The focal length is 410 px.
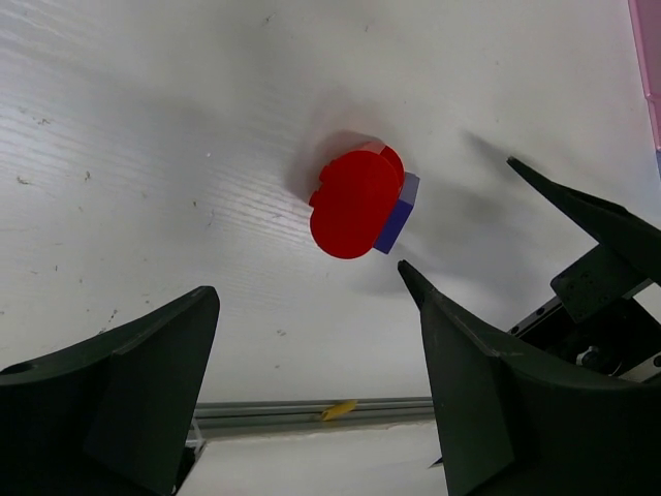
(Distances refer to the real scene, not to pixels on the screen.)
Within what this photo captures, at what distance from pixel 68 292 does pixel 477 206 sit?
0.919 ft

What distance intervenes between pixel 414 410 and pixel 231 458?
22.5cm

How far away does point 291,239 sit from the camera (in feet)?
0.857

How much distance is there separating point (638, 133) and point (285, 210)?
0.312 meters

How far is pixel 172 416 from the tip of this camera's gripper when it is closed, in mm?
61

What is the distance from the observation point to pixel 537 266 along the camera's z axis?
15.85 inches

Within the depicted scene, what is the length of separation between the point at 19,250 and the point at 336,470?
1.426 ft

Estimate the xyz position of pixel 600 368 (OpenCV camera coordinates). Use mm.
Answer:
(140, 61, 209)

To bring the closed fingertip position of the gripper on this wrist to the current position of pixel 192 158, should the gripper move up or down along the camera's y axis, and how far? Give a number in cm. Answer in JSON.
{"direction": "up", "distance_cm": 6.4}

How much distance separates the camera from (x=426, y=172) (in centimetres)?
27.2

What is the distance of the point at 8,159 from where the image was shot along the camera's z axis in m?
0.174

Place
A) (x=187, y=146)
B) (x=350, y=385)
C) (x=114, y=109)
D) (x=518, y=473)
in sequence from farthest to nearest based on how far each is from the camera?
(x=350, y=385) > (x=187, y=146) > (x=114, y=109) > (x=518, y=473)

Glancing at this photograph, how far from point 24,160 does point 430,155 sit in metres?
0.220

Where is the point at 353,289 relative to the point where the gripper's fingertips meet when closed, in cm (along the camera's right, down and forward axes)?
(2.4, 1.3, 16.5)

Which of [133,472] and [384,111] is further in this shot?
[384,111]

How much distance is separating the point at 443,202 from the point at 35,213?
0.247 meters

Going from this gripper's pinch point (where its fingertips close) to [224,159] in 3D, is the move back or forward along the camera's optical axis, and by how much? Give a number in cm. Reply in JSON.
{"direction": "forward", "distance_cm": 6.3}

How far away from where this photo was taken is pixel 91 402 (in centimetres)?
7.4

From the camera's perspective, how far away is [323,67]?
0.204 metres

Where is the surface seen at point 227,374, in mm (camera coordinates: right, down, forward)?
(-81, 96, 317)

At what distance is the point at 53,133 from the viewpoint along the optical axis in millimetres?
175

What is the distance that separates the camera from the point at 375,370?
400mm

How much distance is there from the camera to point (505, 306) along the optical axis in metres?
0.426

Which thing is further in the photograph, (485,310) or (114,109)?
(485,310)

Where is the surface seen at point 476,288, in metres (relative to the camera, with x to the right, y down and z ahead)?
(0.139, 0.035, 0.384)

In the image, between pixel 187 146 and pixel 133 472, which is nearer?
pixel 133 472

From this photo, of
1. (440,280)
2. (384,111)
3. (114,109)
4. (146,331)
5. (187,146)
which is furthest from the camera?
(440,280)
